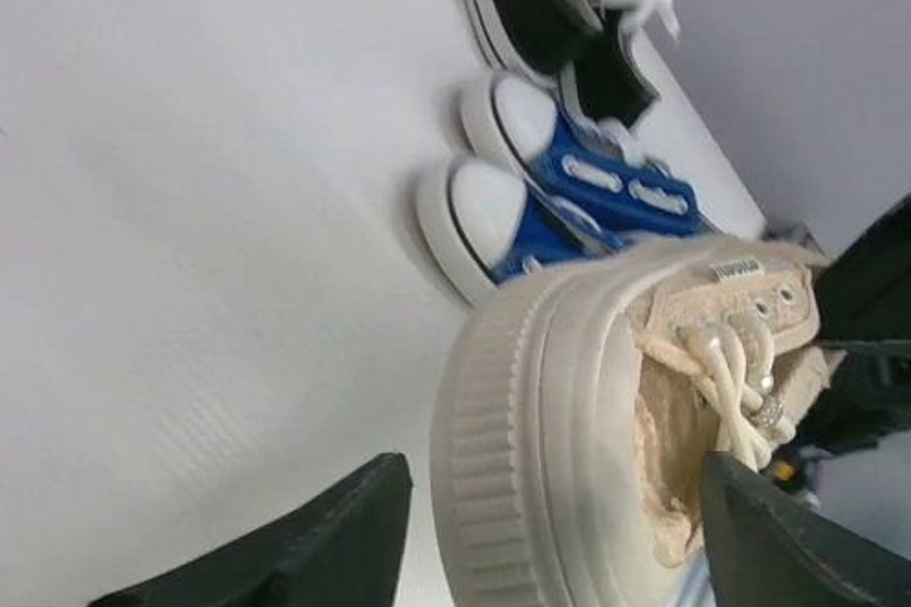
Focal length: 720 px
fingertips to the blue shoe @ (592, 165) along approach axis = 33.7cm
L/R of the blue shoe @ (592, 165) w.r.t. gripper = right
